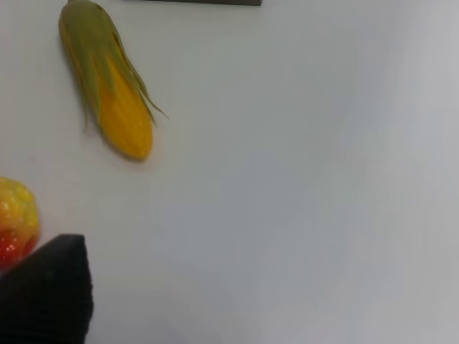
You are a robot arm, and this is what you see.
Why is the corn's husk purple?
The corn's husk isn't purple; it is green.
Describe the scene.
A toy-like ear of corn with a green husk and yellow-orange end lies on a pale surface. A shiny red and yellow rounded object is partly visible at the left edge, just above a dark shape that may be part of the gripper. Another dark edge shows at the top, and the rest of the surface is empty.
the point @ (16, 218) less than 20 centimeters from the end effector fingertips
no
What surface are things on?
They are on a plain, smooth, pale white or grey surface.
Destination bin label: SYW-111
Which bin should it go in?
Bin SYW-111
